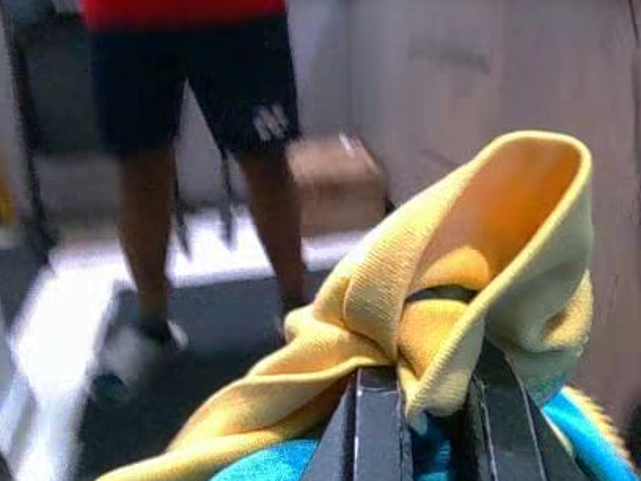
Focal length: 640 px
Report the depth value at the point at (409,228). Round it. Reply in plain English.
From the lens, the point at (409,228) is about 9 cm away.
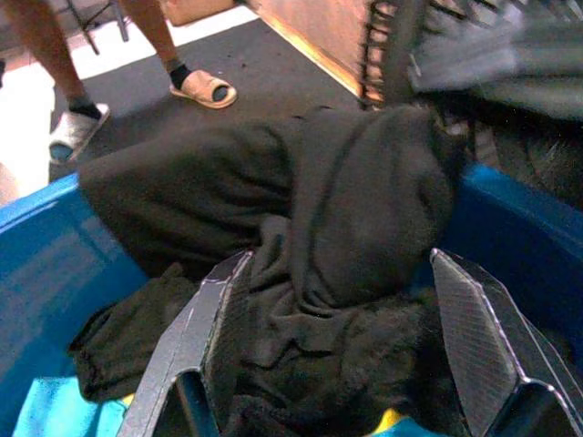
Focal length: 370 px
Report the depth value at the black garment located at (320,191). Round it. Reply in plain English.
From the lens, the black garment located at (320,191) is about 16 cm away.
